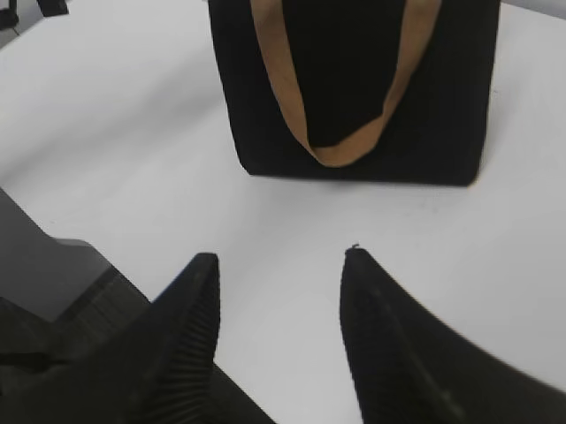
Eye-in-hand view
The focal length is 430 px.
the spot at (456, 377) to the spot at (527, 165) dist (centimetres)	42
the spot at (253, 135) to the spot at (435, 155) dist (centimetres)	18
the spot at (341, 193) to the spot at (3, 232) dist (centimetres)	90
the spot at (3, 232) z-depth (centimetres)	100
